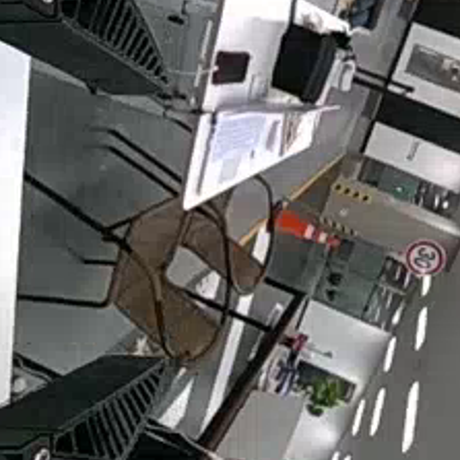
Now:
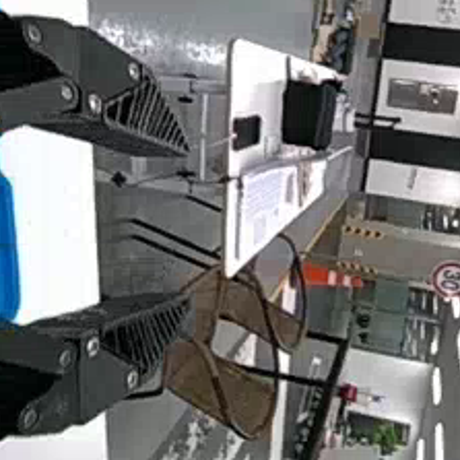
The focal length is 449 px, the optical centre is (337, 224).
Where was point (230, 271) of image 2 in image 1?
[187, 204]
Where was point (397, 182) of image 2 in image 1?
[397, 151]
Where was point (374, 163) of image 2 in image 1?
[379, 127]
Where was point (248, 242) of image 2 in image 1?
[213, 179]
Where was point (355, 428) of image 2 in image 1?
[303, 376]
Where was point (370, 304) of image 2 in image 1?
[344, 264]
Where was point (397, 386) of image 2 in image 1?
[352, 346]
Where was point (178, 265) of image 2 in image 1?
[148, 185]
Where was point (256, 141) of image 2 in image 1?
[241, 79]
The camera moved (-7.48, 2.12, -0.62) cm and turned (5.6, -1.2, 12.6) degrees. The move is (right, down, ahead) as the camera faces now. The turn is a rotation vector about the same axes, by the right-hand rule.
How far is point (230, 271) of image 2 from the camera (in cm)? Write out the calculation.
In image 1: (187, 204)
Lens distortion: small
With the camera's turn undone = (187, 204) rotated by (-5.6, 1.2, -12.6) degrees = (201, 280)
Parallax in x = 201 − 230 = -29 px
Pixels from centre = 201 − 337 = -136 px
Depth = (focal length × move right − pixels from centre × move ahead) ÷ parallax = (449 × (-7.48) − (-136) × (-0.62)) ÷ (-29) = (-3358.52 − 84.32) ÷ (-29) = -3442.84 ÷ (-29) = 118.7 cm
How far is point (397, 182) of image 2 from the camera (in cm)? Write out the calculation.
In image 1: (397, 151)
Lens distortion: small
With the camera's turn undone = (397, 151) rotated by (-5.6, 1.2, -12.6) degrees = (393, 183)
Parallax in x = 393 − 397 = -4 px, too small to triangulate
Depth ≈ 936.8 cm
